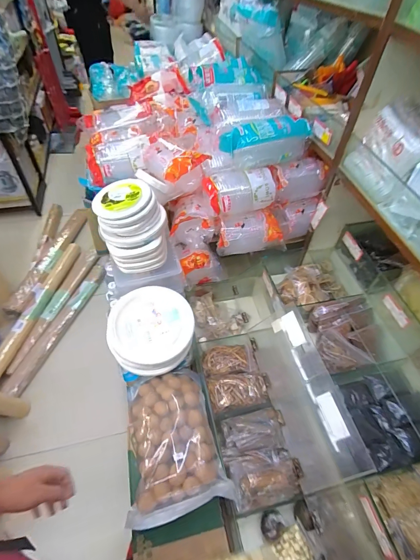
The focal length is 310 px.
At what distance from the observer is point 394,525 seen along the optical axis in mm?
578

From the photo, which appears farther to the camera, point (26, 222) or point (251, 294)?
point (26, 222)

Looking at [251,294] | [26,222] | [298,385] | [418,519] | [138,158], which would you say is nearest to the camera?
[418,519]

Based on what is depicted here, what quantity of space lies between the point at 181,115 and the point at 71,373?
4.337 feet

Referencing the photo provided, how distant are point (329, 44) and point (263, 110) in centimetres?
32.8

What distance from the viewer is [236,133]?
82.5 centimetres

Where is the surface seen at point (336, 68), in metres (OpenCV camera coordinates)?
(0.416, -0.697, 1.020)

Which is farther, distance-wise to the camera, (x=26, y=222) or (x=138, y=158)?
(x=26, y=222)

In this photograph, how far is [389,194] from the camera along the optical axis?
0.649m

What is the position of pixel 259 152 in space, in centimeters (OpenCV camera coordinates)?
(13.9, -35.5, 86.1)

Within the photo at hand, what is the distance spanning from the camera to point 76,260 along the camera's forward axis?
2000mm

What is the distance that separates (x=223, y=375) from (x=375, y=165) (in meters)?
0.640

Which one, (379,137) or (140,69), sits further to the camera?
(140,69)

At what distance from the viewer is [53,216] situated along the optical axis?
231.1 cm

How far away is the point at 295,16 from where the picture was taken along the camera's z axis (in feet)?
3.507

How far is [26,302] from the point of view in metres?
1.775

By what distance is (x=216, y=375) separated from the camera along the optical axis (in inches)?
34.43

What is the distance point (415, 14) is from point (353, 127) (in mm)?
212

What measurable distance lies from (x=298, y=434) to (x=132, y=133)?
3.443 ft

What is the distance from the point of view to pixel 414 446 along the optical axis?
2.231ft

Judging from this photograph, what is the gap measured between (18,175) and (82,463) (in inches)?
76.60

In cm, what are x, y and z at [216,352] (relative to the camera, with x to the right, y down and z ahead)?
(1.9, 21.0, 89.6)

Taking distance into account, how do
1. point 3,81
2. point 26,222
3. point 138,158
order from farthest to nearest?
point 26,222
point 3,81
point 138,158
